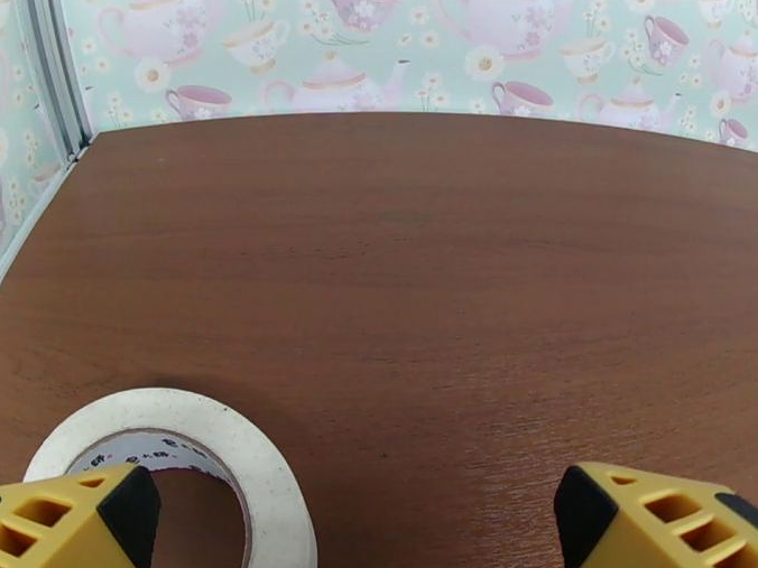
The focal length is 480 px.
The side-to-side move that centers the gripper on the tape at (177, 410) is seven centimetres to the left.
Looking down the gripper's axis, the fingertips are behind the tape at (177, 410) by six centimetres.
